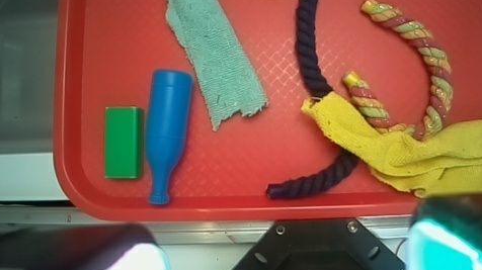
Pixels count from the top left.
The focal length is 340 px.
Looking at the image, the green block at (124, 144) is positioned relative to the teal cloth strip in this vertical direction: down.
Toward the teal cloth strip, the yellow rag must move in the image in this vertical direction: up.
With the camera unmoved, the horizontal direction the yellow rag must move in to be centred is left.
The green block at (124, 144) is the target; the vertical direction the red tray at (86, 1) needs to travel in the image is down.
